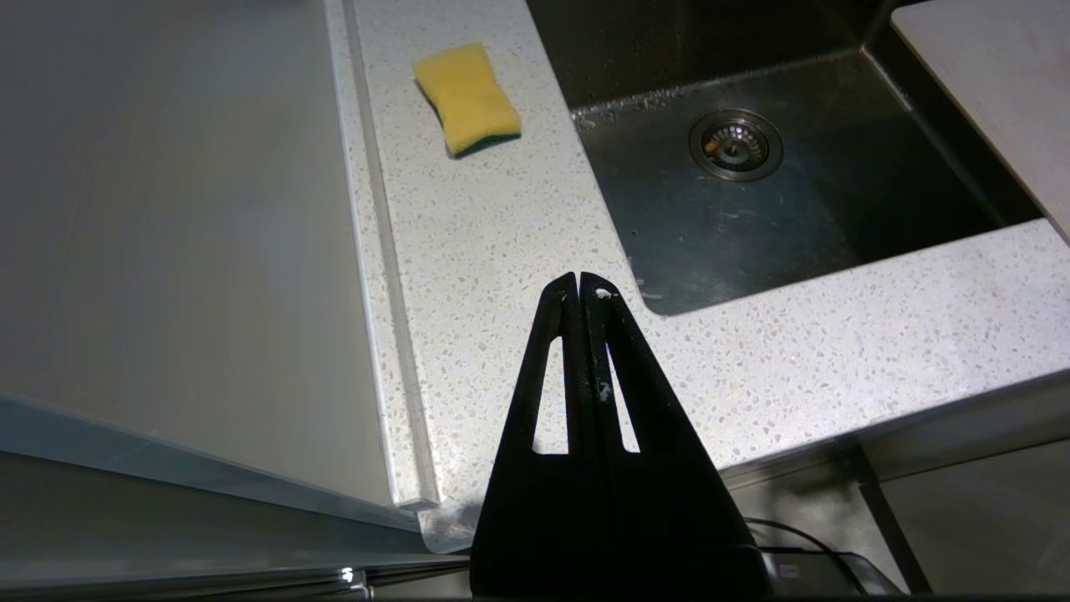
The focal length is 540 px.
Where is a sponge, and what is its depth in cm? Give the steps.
Location: (469, 99)
Opposite edges: (436, 114), (499, 84)
Span in pixels = √((499 - 436)² + (114 - 84)²) = 70 px
True span ≈ 5.6 cm
Depth = focal length · true span / span in pixels = 540 · 5.6 / 70 = 43.2 cm
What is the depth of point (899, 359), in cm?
31.7
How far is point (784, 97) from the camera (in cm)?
73.0
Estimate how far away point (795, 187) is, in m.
0.665
